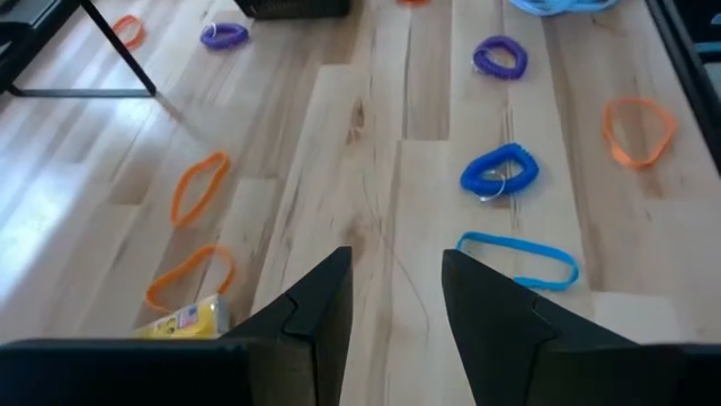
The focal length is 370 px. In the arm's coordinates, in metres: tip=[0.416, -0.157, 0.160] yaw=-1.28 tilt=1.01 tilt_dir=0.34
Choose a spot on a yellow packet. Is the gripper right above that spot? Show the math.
Yellow packet: pixel (201, 320)
Spot straight below the gripper: (398, 378)
Gap right in the image ≈ -0.125 m
Gap up in the image ≈ 0.033 m
Image right, in the arm's axes = (cos(yaw), sin(yaw)) = (cos(-1.28), sin(-1.28)) = (0.287, -0.958)
Image up, in the arm's axes = (-sin(yaw), cos(yaw)) = (0.958, 0.287)
Move = gap right * image right + gap up * image up = -0.125 * (0.287, -0.958) + 0.033 * (0.958, 0.287) = (-0.004, 0.129) m
New position = tip + move = (0.416, -0.157) + (-0.004, 0.129) = (0.412, -0.028) m
Length of the move = sqrt((-0.004)^2 + 0.129^2) = 0.129 m
Lined up (within 0.02 m)? 0.129 >= 0.02, so no
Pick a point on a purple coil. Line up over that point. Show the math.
Purple coil: pixel (487, 67)
Spot straight below the gripper: (398, 378)
Gap right in the image ≈ 0.097 m
Gap up in the image ≈ 0.254 m
Image right, in the arm's axes = (cos(yaw), sin(yaw)) = (cos(-1.28), sin(-1.28)) = (0.287, -0.958)
Image up, in the arm's axes = (-sin(yaw), cos(yaw)) = (0.958, 0.287)
Move = gap right * image right + gap up * image up = 0.097 * (0.287, -0.958) + 0.254 * (0.958, 0.287) = (0.271, -0.020) m
New position = tip + move = (0.416, -0.157) + (0.271, -0.020) = (0.687, -0.177) m
Length of the move = sqrt(0.271^2 + (-0.020)^2) = 0.272 m
Lined up before the move (within 0.02 m)? 0.272 >= 0.02, so no
